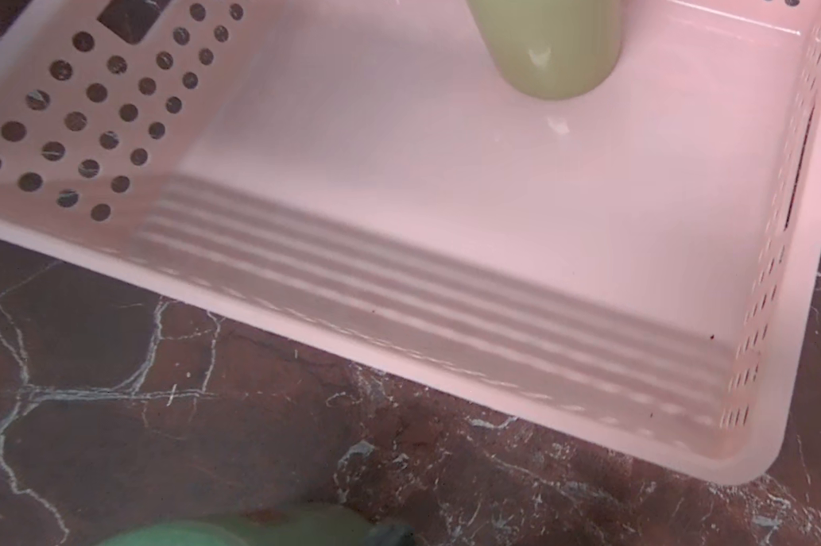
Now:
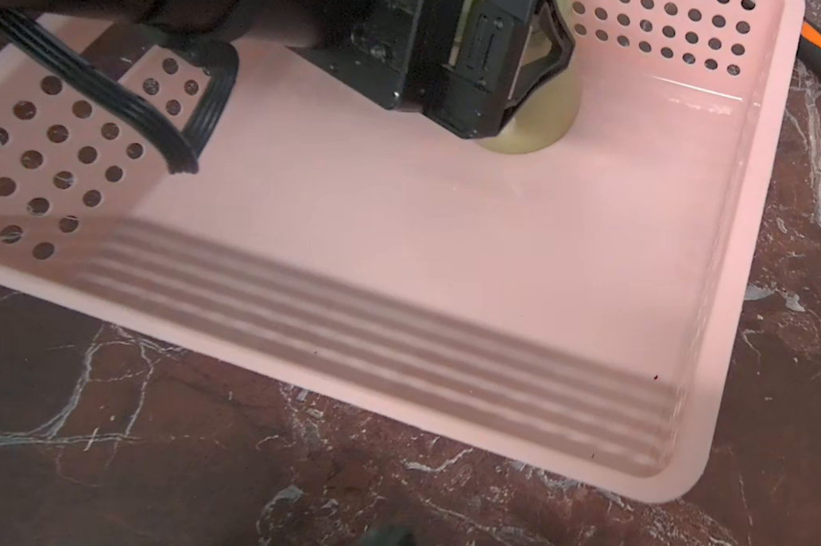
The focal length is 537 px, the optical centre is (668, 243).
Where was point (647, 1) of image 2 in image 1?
out of view
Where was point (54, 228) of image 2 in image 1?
[107, 189]
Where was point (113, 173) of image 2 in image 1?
[156, 129]
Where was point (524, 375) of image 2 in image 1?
[580, 334]
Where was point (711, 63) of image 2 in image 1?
out of view
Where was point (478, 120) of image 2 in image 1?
moved
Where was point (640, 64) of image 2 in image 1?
out of view
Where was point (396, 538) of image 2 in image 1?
on the gripper
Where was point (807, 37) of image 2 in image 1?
out of view
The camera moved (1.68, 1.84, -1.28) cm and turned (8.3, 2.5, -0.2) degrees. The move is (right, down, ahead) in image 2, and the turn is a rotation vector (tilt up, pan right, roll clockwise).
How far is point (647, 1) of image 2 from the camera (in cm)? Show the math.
In image 1: out of view, so can't triangulate
Depth by eye ≈ 32.2 cm
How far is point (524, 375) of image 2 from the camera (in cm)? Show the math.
In image 1: (580, 334)
Lens distortion: small, but non-square pixels can throw off triangulation
Depth by eye ≈ 27.0 cm
